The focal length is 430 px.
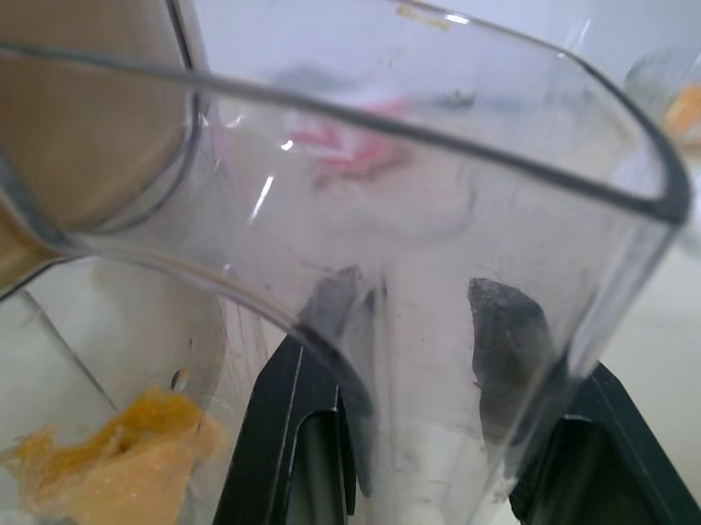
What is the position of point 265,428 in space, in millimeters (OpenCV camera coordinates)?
(-11, 22, 58)

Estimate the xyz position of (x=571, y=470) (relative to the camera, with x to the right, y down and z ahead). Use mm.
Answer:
(34, 31, 64)

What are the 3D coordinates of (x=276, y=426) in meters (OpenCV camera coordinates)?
(-0.009, 0.022, 0.059)

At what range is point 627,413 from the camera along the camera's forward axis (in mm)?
65

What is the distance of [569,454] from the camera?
64mm

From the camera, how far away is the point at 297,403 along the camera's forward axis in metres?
0.063

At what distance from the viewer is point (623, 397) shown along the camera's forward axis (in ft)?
0.225

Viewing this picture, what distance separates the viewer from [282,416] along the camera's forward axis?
60 millimetres

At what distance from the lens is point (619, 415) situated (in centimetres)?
6.4

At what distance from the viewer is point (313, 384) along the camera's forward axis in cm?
6.7

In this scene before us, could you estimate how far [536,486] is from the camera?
69 mm

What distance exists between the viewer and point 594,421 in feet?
0.202
